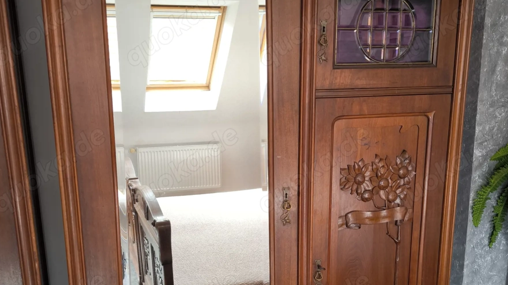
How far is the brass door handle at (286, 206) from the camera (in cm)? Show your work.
Opposite edges: (287, 187), (285, 225)
True size ≈ 11.7 cm
Apparent size = √((287 − 285)² + (225 − 187)²) = 38 px
Focal length ≈ 530 px
Depth = focal length × true size / apparent size = 530 × 11.7 / 38 = 163.2 cm
